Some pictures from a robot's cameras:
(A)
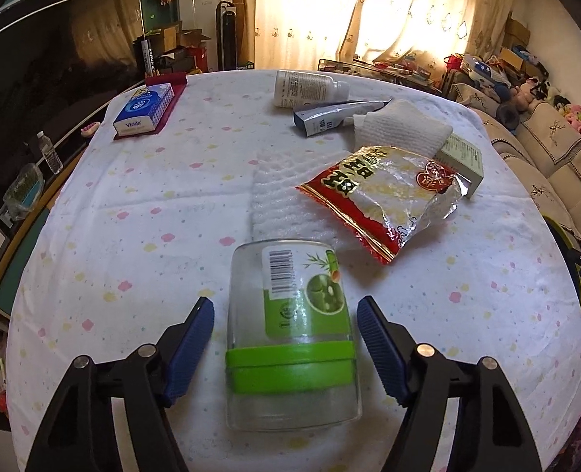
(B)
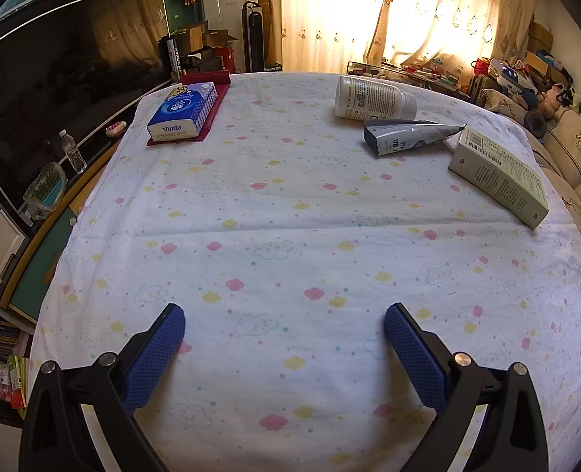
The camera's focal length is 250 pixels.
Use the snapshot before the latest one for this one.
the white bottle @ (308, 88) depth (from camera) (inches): 9.1
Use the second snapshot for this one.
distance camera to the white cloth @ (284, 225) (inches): 5.6
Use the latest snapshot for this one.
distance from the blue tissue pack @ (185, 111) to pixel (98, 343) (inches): 7.8
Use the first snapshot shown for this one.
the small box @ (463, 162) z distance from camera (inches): 7.1
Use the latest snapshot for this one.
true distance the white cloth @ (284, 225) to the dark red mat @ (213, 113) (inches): 6.5
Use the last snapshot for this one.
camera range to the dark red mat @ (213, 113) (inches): 8.8
